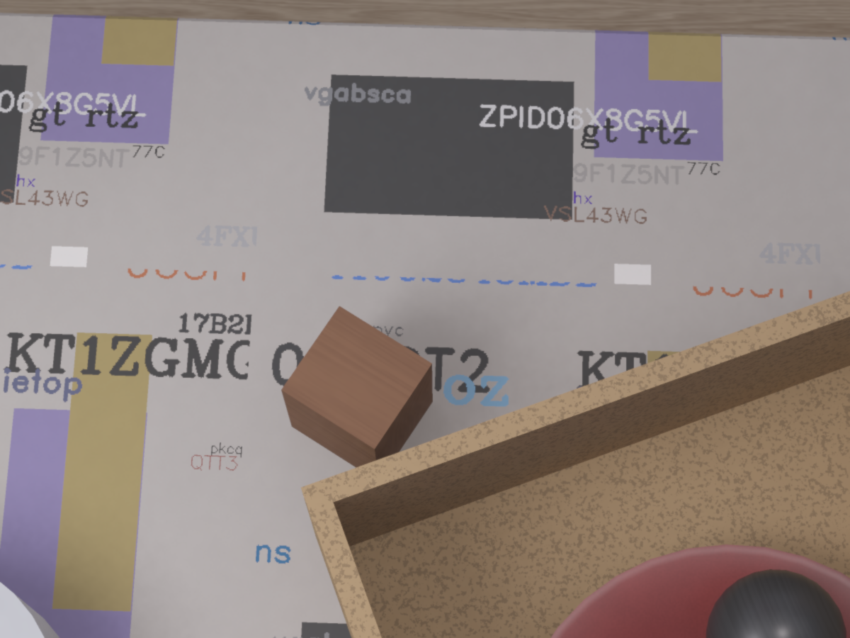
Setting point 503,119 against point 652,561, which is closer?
point 652,561

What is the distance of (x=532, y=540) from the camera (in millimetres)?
664

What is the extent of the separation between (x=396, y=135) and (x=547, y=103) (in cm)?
5.4

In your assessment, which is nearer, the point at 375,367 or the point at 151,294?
the point at 375,367

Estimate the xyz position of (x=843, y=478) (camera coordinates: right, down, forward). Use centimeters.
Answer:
(13.8, 5.3, 67.0)

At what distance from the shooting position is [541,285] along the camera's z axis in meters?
0.69

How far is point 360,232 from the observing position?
70.0 centimetres

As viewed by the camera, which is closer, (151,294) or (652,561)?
(652,561)

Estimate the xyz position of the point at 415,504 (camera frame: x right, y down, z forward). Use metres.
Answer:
(-0.003, 0.058, 0.640)

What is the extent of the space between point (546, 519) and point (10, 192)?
0.714 feet

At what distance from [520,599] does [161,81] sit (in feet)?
0.73

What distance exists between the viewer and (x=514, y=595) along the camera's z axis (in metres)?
0.66

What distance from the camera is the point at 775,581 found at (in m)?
0.62

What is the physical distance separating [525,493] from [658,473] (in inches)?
1.76

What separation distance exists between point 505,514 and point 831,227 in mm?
152

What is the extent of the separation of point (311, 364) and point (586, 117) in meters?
0.15

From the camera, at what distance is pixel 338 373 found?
2.087 ft

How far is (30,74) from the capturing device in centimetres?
71.8

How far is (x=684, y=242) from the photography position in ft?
2.29

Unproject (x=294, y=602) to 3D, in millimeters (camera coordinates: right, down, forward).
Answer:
(-43, 92, 662)

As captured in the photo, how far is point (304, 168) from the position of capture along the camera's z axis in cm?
70.7
